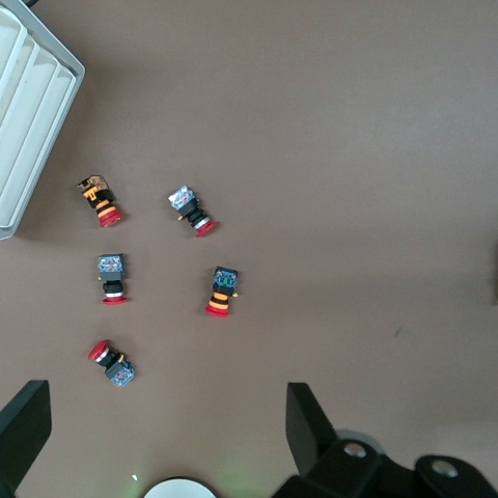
### I need to point straight at the white rack at (8, 85). How much left/right, how much up/down?
I'd say 19.5 cm left and 22.3 cm up.

### How far forward of the tool tip is the white rack at (8, 85), along the tool axis?
It's 29.9 cm.

